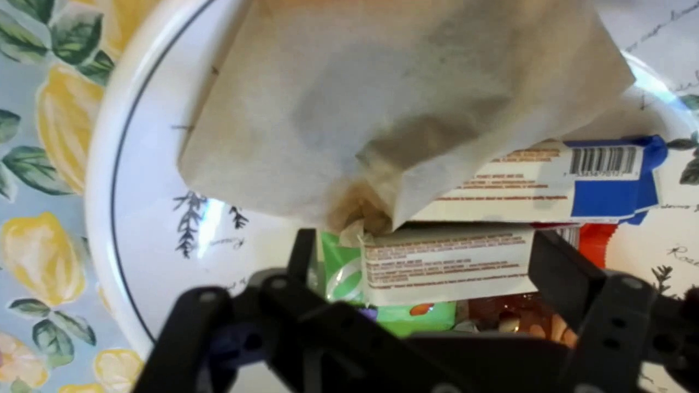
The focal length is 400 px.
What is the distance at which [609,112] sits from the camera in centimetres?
17.4

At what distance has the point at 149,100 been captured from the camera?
149 millimetres

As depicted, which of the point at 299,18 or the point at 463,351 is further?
the point at 299,18

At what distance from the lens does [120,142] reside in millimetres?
155

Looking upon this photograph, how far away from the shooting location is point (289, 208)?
0.185 meters

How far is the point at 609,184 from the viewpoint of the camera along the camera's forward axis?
0.176 m

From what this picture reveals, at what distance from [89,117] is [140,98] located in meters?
0.109

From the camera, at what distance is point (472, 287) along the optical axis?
202mm

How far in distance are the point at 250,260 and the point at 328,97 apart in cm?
13.0

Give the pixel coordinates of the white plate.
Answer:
(153, 218)

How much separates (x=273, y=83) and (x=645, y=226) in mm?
192

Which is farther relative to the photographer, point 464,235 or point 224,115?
point 464,235

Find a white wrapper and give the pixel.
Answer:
(452, 268)

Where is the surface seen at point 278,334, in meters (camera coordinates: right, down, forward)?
(-0.021, 0.039, 0.115)

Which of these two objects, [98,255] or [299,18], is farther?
[98,255]

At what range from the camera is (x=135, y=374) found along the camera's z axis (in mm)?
346

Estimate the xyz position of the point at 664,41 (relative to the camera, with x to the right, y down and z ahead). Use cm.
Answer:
(11.5, -5.7, 14.7)

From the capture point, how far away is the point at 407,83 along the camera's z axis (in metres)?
0.144

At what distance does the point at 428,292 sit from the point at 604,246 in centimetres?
9.1
